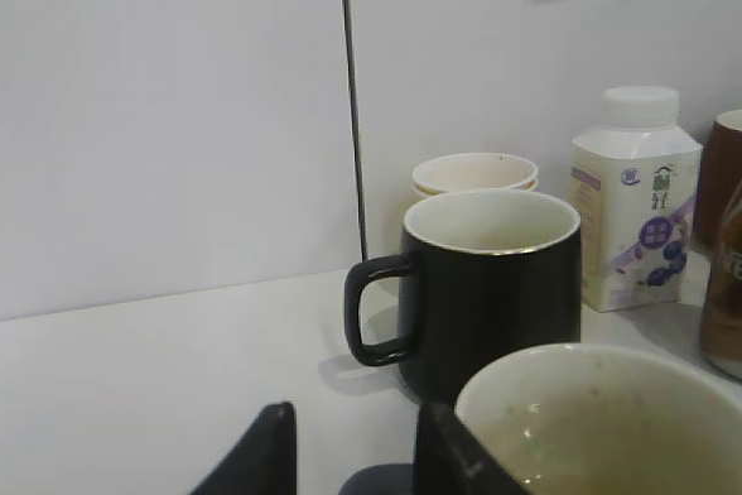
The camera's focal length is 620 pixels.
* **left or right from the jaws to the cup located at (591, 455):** right
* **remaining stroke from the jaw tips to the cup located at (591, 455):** 6.9cm
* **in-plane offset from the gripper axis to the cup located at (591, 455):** 7.8cm to the right, then 4.8cm down
